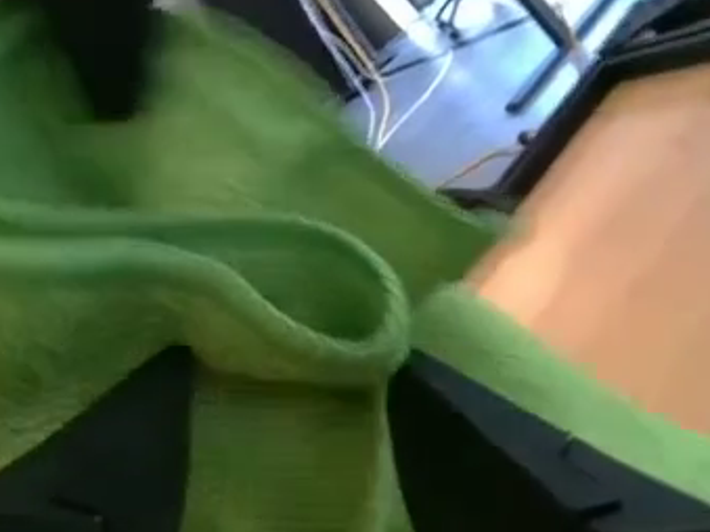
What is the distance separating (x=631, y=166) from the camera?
503 mm

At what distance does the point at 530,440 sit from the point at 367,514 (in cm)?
3.3

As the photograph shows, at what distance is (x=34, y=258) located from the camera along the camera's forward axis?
0.272ft

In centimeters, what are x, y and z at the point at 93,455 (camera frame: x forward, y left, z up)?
(6.3, 2.6, -1.9)

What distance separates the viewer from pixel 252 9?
16.591 ft

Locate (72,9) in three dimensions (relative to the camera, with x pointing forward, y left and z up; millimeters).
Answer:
(96, 42, 39)

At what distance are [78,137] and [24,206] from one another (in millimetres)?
19

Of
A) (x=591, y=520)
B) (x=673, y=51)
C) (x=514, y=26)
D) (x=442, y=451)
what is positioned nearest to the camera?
(x=591, y=520)

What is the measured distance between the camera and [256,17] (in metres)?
5.088

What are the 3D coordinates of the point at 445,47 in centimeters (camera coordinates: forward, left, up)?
(450.6, -55.5, 140.8)

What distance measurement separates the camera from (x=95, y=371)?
0.093 metres

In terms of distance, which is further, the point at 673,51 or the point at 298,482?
the point at 673,51

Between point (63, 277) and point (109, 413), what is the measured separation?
0.021 meters

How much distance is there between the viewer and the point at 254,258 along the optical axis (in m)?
0.094

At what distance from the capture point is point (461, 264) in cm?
12.7

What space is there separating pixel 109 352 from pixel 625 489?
64mm

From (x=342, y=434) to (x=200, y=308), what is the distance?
0.028 metres

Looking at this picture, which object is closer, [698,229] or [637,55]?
[698,229]

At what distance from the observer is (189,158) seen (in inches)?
4.19

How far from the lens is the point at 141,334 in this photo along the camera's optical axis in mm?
90

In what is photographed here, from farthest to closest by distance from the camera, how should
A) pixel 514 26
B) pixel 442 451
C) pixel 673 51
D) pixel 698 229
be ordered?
1. pixel 514 26
2. pixel 673 51
3. pixel 698 229
4. pixel 442 451

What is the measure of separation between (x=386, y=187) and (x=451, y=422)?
4.8 centimetres

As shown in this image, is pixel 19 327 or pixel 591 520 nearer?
pixel 591 520
